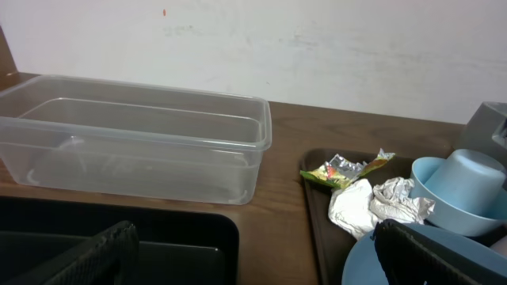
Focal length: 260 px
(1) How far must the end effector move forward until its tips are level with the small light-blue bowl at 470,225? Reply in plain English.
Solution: Around 0.155 m to go.
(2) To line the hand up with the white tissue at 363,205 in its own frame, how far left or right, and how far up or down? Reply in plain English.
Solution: The sideways and vertical offset from the gripper's axis to the white tissue at 363,205 is 0.133 m to the right and 0.134 m down.
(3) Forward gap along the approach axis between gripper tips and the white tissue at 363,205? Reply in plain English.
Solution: 0.178 m forward.
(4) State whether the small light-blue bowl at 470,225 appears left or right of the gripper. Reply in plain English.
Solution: Right, as far as I can tell.
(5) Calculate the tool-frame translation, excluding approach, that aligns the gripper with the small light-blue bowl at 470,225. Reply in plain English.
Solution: Go 0.253 m to the right and 0.145 m down.
